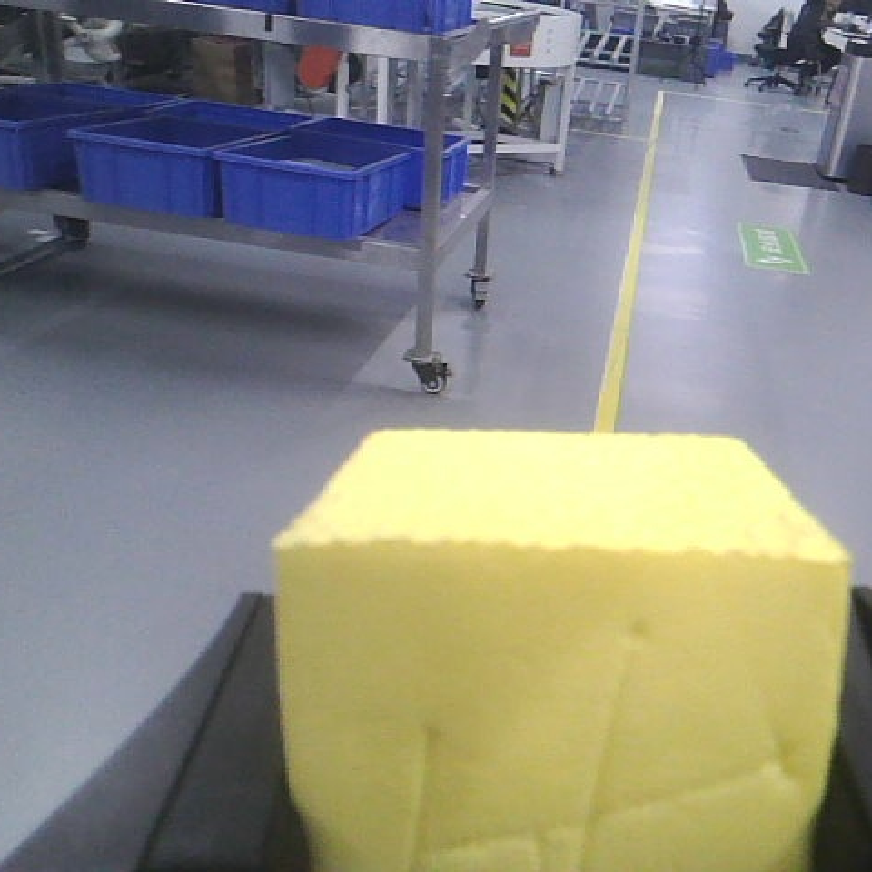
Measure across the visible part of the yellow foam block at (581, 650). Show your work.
Real span ≈ 5.0 cm
Opposite edges: (277, 650), (843, 650)
Span in pixels = 843 - 277 = 566 px
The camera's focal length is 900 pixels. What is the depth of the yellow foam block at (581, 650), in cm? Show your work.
Depth = focal length · real span / span in pixels = 900 · 5.0 / 566 = 8.0 cm
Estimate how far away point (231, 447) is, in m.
2.002
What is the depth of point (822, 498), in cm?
209.0
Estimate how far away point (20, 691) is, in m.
1.343
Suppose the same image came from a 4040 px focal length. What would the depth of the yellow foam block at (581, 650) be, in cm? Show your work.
Depth = focal length · real span / span in pixels = 4040 · 5.0 / 566 = 35.7 cm
